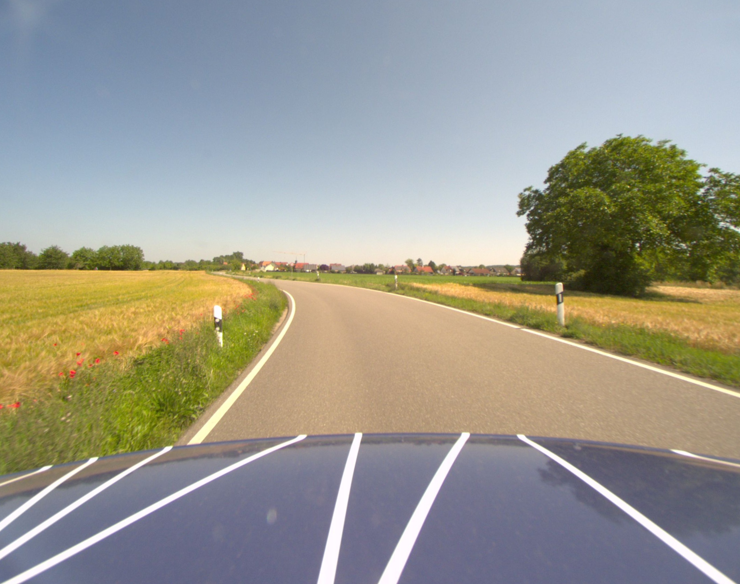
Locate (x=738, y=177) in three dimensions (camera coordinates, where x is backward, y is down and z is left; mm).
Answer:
(-24820, -8742, -27952)

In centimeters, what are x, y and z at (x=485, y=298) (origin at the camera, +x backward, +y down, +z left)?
(-2031, 37, -716)

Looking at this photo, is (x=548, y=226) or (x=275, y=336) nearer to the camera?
(x=275, y=336)

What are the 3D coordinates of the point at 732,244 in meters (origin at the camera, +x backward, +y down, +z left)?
(-24.15, -3.55, -26.54)

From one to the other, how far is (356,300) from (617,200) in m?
22.3

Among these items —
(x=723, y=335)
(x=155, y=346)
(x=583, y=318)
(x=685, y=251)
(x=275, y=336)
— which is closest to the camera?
(x=155, y=346)

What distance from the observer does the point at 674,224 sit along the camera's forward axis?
88.8ft

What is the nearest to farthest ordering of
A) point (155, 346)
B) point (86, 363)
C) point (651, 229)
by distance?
1. point (86, 363)
2. point (155, 346)
3. point (651, 229)

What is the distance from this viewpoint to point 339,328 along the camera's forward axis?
8.86m

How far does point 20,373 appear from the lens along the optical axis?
5220 millimetres

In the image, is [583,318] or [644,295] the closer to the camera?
[583,318]

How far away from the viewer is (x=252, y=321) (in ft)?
28.6

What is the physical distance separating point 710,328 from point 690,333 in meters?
1.28

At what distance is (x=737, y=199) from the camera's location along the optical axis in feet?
77.8

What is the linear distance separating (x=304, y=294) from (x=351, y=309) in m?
9.37

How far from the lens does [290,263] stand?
164 ft

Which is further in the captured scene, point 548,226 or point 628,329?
point 548,226

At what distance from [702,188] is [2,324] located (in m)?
43.0

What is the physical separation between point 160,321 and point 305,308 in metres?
5.59

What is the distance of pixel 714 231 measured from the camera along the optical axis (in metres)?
24.8

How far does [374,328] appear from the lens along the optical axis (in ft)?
29.1

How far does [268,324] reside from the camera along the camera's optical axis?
9115 mm

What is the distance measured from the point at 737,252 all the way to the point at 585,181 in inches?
458
